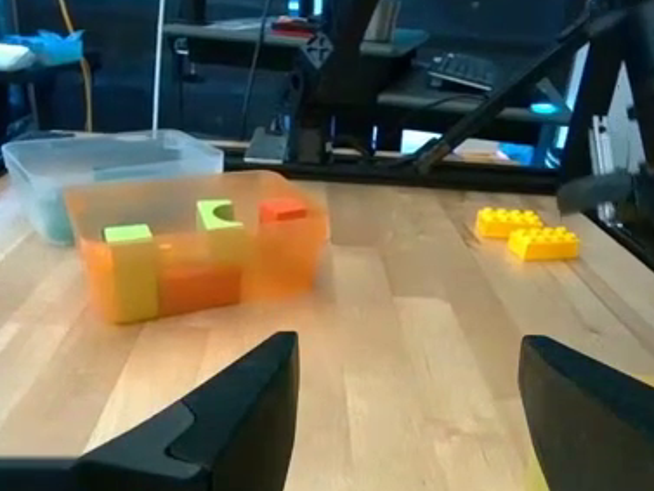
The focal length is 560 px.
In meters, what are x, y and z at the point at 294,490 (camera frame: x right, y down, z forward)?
(-0.016, 0.123, 0.278)

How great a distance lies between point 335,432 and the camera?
31.7 centimetres

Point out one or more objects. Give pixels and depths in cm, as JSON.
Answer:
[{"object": "yellow blocks", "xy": [528, 238], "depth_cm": 55.9}]

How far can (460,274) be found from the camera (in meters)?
0.52

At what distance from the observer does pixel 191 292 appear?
0.42 metres

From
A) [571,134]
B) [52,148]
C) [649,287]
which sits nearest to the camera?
[649,287]

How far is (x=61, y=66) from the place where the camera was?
2.18 m

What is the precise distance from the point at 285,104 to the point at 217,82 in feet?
1.70

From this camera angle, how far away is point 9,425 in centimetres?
30.7

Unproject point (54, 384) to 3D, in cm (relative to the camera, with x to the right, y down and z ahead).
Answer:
(-16.5, 8.4, 34.1)

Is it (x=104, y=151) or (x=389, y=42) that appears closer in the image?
(x=104, y=151)

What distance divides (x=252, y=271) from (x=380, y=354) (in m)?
0.12

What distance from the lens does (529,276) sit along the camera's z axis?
1.710 ft

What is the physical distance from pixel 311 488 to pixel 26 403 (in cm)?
17.4

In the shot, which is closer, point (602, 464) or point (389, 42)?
point (602, 464)

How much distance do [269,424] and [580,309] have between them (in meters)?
0.45

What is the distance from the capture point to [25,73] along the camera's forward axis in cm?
195.0

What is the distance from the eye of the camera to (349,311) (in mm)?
442
